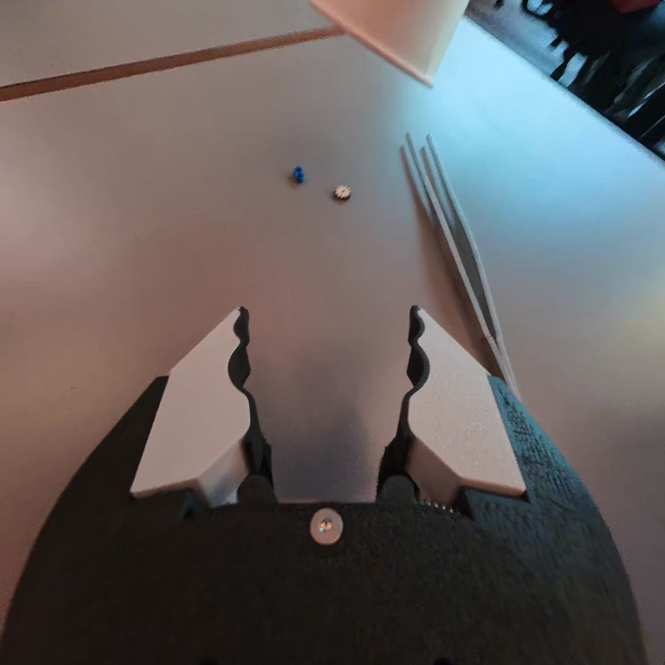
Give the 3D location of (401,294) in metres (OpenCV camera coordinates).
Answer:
(0.054, -0.029, 0.218)

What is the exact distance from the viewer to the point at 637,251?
27.5cm

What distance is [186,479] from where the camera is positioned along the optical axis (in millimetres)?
60

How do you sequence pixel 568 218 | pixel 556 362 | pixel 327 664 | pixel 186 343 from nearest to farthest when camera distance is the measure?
pixel 327 664
pixel 186 343
pixel 556 362
pixel 568 218

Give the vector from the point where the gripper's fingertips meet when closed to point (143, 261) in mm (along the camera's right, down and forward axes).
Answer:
(-134, -36, 45)

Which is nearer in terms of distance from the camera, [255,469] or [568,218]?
[255,469]

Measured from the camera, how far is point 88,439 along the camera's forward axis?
0.15 meters

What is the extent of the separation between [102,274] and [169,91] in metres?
0.21

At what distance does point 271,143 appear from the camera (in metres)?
0.26

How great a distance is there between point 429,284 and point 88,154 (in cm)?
29.7

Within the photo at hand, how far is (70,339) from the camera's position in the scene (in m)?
0.17

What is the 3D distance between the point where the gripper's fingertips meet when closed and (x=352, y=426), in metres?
0.08

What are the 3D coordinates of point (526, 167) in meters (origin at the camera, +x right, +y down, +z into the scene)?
(0.210, -0.179, 0.303)

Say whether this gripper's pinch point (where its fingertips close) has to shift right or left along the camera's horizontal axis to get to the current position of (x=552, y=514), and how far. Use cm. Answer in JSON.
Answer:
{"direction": "right", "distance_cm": 4.4}

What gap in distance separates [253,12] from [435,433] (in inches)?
20.50

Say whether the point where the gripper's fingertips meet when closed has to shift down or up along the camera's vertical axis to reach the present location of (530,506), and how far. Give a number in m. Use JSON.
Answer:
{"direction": "down", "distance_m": 0.050}

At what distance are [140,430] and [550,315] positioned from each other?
0.28 metres

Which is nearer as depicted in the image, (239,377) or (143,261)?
(239,377)

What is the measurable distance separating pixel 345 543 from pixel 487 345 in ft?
0.66

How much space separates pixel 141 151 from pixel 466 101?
0.36m

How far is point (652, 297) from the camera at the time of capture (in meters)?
0.25

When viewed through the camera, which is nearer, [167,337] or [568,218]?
[167,337]

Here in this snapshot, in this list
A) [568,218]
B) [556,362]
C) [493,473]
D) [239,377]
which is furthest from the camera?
[568,218]

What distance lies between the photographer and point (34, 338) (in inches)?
6.63

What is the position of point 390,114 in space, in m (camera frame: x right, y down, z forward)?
(0.064, -0.238, 0.305)

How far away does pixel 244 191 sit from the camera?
0.775ft

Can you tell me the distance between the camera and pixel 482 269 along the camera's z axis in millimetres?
225
